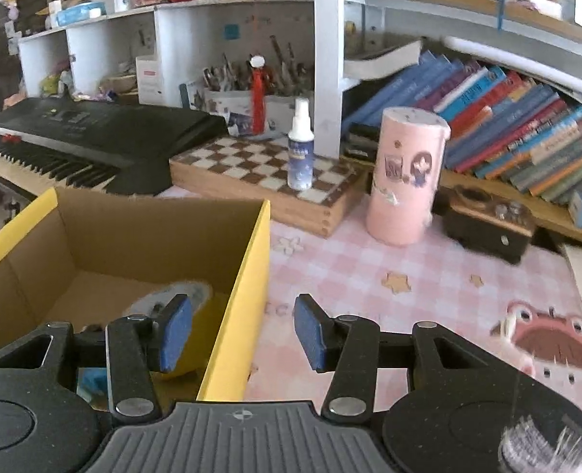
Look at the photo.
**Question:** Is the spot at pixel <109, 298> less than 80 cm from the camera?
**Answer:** yes

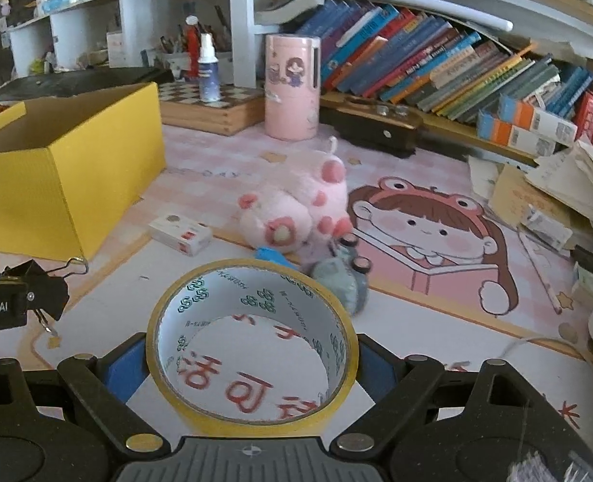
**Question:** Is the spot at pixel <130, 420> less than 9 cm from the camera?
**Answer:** yes

